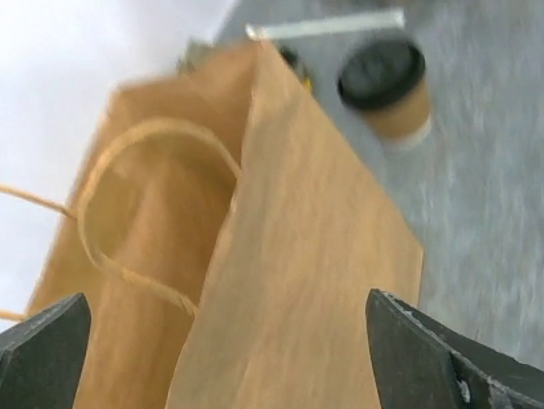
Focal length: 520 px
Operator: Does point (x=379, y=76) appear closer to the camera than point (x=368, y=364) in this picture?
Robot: No
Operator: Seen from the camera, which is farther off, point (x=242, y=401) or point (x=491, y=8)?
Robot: Point (x=491, y=8)
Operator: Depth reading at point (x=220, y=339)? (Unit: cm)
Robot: 23.6 centimetres
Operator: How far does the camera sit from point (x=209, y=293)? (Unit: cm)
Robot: 22.8 centimetres
